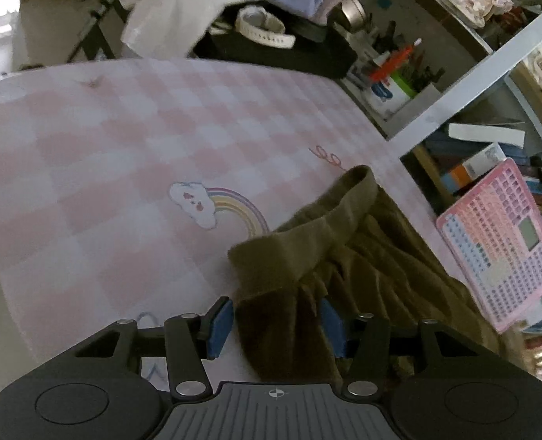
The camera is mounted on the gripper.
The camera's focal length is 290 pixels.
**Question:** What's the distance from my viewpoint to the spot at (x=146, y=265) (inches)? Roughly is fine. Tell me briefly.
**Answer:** 6 inches from the camera.

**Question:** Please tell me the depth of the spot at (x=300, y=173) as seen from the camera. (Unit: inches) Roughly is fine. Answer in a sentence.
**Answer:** It's roughly 11 inches from the lens.

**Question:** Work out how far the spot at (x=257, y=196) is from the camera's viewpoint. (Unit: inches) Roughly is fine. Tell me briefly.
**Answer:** Roughly 9 inches from the viewpoint.

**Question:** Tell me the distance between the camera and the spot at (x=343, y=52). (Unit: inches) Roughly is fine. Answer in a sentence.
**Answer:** The depth is 19 inches.

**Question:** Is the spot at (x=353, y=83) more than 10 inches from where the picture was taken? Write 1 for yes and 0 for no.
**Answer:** 1

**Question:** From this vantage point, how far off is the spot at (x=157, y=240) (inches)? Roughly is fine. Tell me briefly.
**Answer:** Roughly 6 inches from the viewpoint.

